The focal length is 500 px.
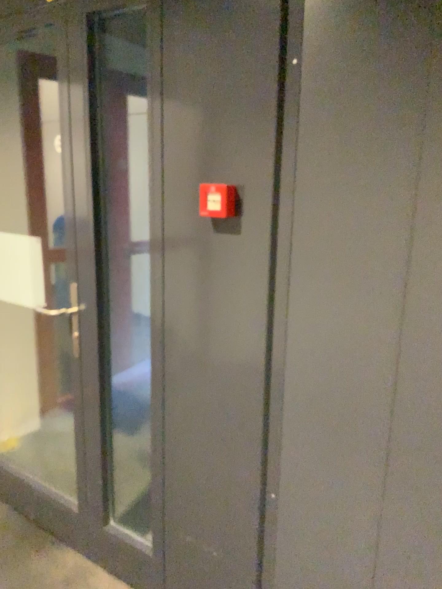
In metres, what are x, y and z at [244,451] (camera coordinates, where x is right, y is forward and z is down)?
(0.07, 1.48, 0.48)

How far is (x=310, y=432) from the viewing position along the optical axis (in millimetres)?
1360

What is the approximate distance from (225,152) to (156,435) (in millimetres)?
967

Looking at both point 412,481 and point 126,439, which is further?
point 126,439

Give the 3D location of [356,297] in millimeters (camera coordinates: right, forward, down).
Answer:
(336, 1222, 22)

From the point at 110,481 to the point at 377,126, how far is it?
1.62m

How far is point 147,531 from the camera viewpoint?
1.81m

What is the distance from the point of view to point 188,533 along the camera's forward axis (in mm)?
1677

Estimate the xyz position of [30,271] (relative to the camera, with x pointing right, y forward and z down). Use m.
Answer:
(-0.80, 2.10, -0.07)

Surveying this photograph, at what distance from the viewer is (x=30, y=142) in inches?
108

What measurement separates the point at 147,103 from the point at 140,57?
1.74 meters

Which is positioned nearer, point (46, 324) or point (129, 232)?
point (46, 324)

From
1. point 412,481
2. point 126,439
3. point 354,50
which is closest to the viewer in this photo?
point 354,50

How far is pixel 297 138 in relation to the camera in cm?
123

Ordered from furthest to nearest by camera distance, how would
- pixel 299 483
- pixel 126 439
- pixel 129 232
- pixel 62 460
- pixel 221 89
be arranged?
pixel 129 232 > pixel 62 460 > pixel 126 439 > pixel 299 483 > pixel 221 89

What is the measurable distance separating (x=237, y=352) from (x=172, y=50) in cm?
87

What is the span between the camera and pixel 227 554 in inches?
62.6

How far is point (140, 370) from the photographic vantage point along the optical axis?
3488 mm

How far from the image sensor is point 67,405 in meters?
3.35

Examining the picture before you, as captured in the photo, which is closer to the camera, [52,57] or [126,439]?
[126,439]

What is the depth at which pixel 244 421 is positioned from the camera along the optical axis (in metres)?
1.46

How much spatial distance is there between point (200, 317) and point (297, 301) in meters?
0.32

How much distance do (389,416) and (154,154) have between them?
3.21 ft
